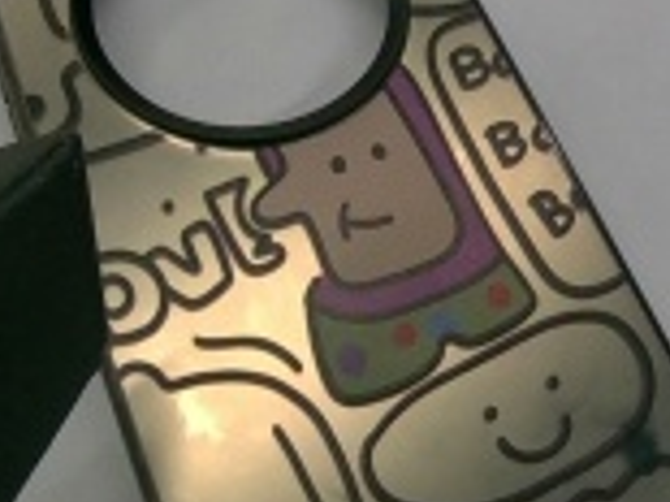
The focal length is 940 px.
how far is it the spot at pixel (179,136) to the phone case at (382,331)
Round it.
~4 centimetres

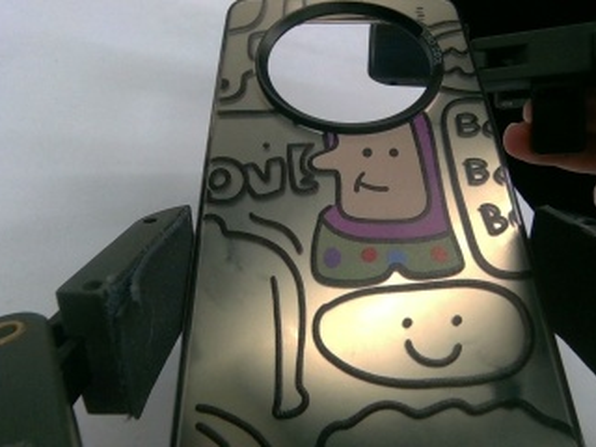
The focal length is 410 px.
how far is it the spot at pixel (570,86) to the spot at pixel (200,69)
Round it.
~19 centimetres

